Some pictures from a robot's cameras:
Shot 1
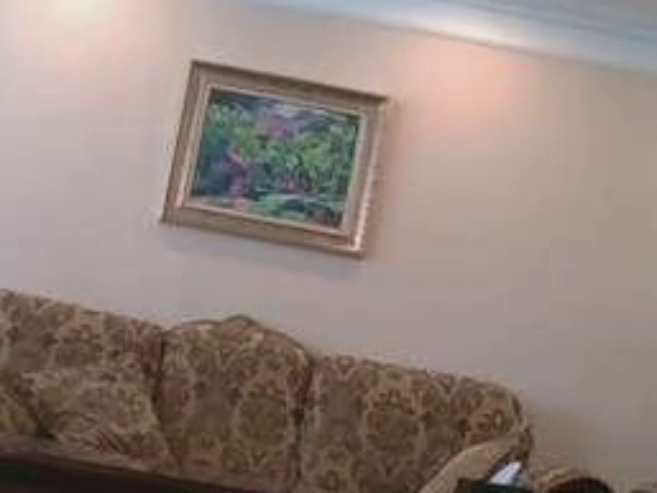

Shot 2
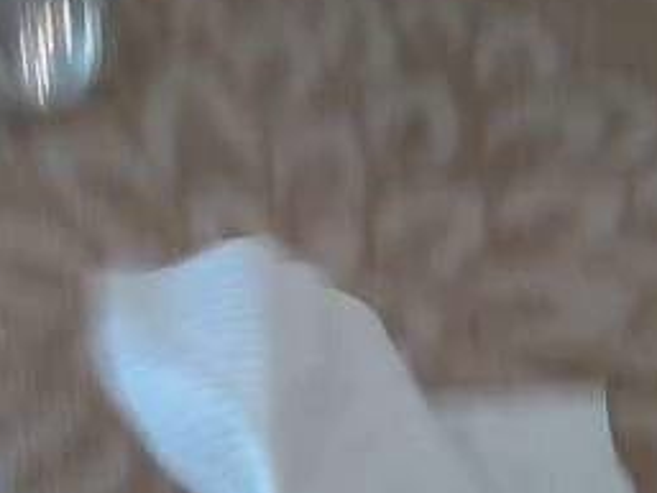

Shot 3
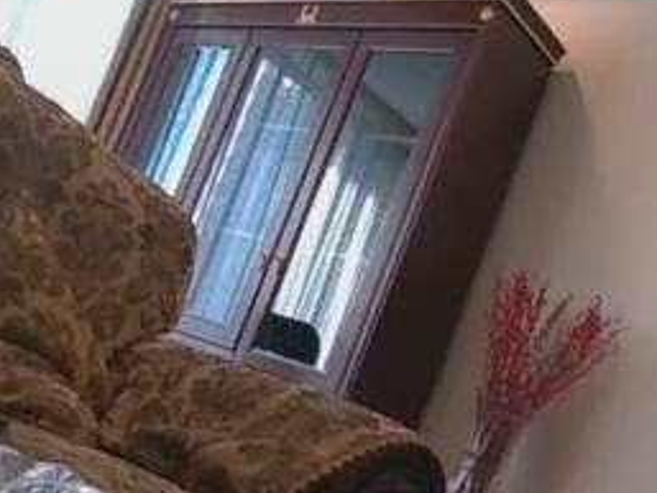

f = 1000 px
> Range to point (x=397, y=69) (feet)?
The z-distance from the camera to point (x=397, y=69) is 10.5 feet.
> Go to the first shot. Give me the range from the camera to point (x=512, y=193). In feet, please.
From where the picture was taken, point (x=512, y=193) is about 13.0 feet away.
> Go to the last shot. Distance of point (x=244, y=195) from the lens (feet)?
From where the picture was taken, point (x=244, y=195) is about 11.2 feet away.
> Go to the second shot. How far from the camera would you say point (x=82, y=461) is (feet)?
The distance between the camera and point (x=82, y=461) comes out to 0.9 feet.
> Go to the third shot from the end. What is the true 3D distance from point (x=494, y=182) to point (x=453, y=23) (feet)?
From point (x=494, y=182) to point (x=453, y=23) it is 2.1 feet.
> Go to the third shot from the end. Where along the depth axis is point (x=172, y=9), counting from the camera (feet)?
The distance between the camera and point (x=172, y=9) comes out to 12.8 feet.
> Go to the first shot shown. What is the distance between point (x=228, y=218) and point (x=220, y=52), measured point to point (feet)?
Measured in 3D, the distance from point (x=228, y=218) to point (x=220, y=52) is 2.1 feet.
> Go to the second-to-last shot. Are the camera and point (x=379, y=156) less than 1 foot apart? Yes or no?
No.
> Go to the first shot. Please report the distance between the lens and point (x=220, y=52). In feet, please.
The distance between the camera and point (x=220, y=52) comes out to 12.8 feet.
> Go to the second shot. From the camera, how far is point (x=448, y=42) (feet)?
From the lens, point (x=448, y=42) is about 1.5 feet away.
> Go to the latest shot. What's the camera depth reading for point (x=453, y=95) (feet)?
The distance from the camera to point (x=453, y=95) is 9.8 feet.
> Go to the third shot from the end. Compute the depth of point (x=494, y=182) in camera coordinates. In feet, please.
Relative to the camera, point (x=494, y=182) sits at a depth of 13.0 feet.
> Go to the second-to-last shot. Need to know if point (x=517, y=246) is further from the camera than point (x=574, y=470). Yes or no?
Yes.
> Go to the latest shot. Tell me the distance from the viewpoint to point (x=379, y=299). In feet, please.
Point (x=379, y=299) is at a depth of 9.4 feet.
